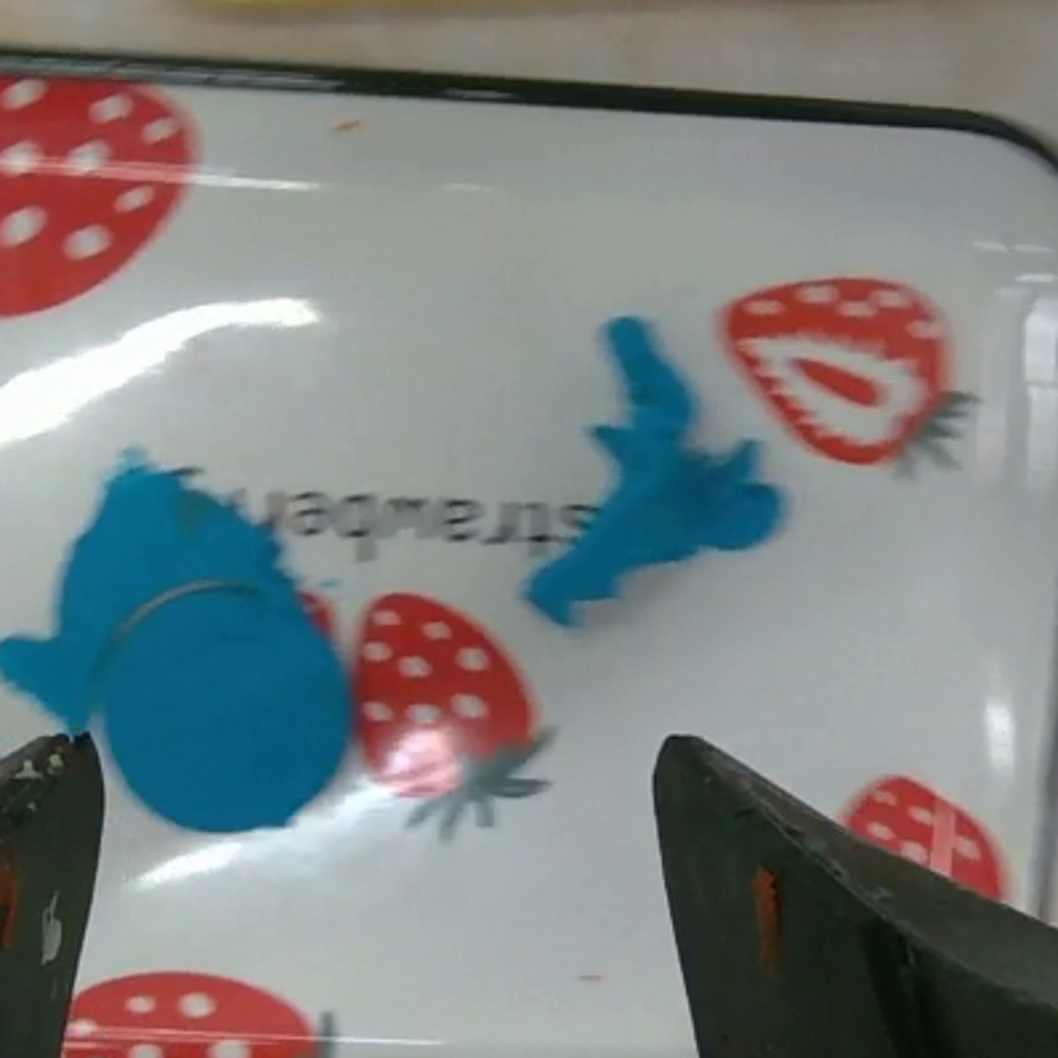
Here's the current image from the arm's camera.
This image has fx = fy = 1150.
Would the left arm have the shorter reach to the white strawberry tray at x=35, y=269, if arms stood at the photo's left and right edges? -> Yes.
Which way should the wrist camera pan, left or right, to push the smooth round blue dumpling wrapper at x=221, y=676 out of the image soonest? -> Right.
